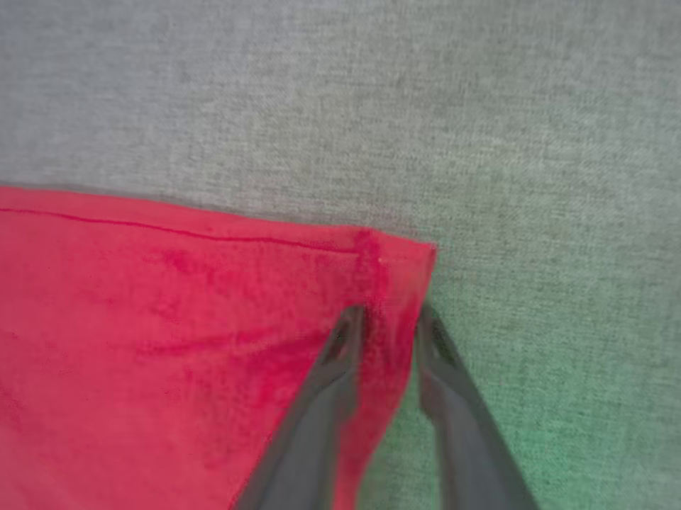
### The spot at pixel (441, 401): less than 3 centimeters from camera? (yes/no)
No

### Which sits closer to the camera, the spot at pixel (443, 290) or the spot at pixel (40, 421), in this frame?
The spot at pixel (443, 290)

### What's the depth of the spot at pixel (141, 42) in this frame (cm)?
11.7 centimeters

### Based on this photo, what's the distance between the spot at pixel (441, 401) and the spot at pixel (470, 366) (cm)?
3.4 centimeters

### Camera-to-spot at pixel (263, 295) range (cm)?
10.3 centimeters

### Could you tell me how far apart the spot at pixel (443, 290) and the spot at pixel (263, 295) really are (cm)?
5.0 centimeters

